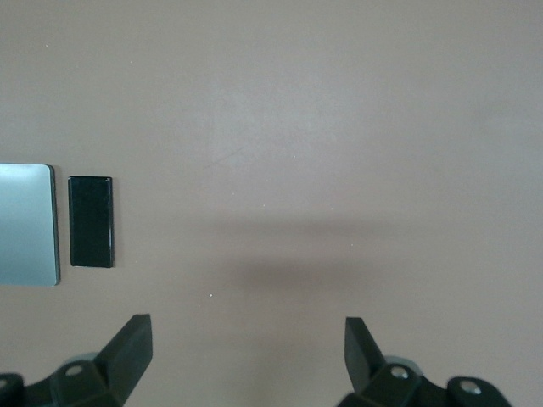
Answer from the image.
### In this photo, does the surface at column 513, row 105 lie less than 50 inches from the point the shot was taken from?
Yes.

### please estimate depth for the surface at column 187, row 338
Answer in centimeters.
58.4 centimeters.

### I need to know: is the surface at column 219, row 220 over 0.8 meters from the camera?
No.

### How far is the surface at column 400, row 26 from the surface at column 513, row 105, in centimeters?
22.3 centimeters.

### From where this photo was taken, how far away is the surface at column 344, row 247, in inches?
21.9 inches.

